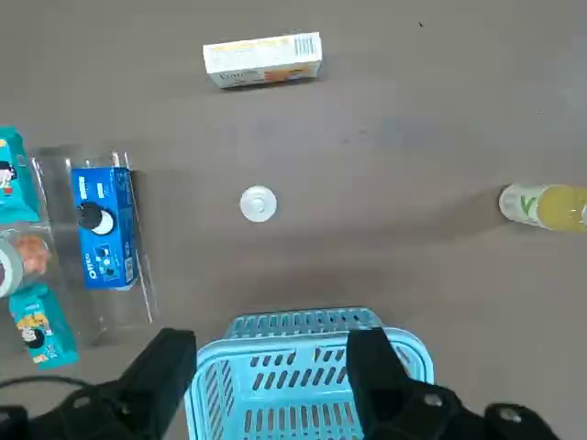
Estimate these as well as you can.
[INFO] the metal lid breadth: 0.062 m
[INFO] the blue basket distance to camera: 0.638 m
